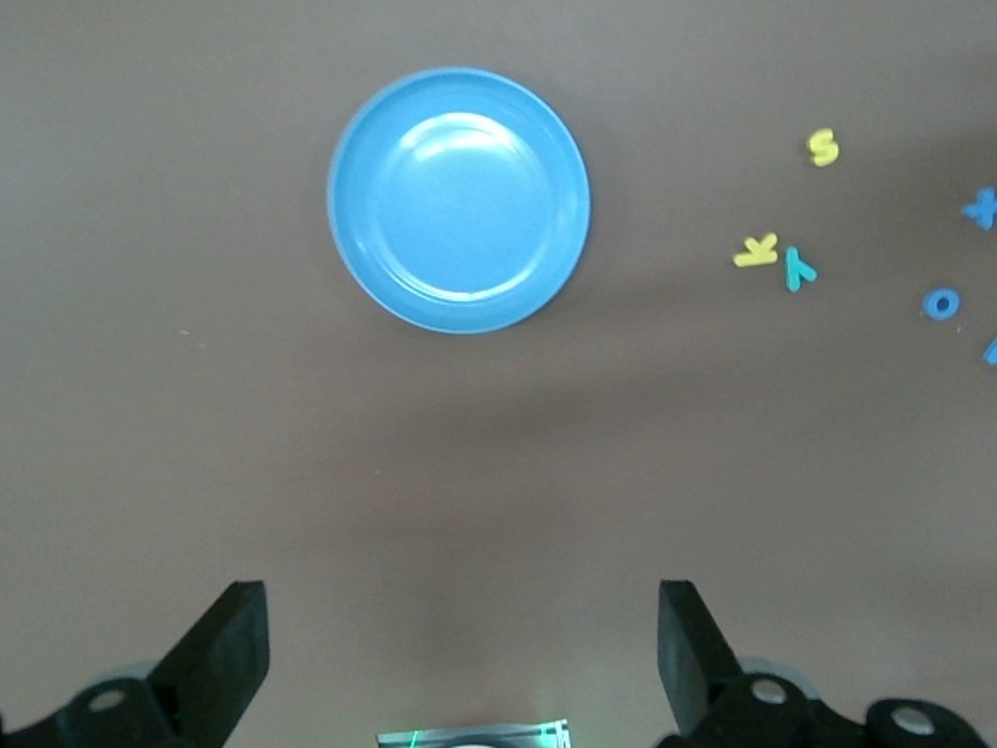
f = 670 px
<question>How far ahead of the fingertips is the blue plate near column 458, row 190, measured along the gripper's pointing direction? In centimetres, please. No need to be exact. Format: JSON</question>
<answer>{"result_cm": 37}</answer>
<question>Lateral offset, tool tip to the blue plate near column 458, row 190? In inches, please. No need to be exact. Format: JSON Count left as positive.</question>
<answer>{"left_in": 1}</answer>
